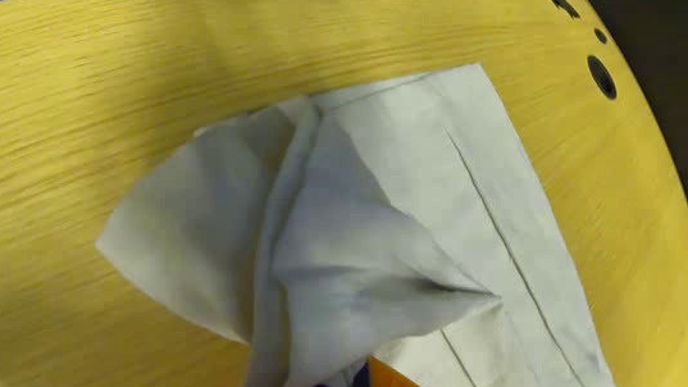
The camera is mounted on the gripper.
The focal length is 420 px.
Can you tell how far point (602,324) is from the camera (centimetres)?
20.8 centimetres
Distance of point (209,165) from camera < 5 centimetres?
No
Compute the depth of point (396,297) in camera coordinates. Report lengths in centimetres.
14.2 centimetres
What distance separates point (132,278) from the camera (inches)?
4.5 inches
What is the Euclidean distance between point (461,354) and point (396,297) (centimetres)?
4.9 centimetres
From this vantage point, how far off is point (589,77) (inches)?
11.1 inches
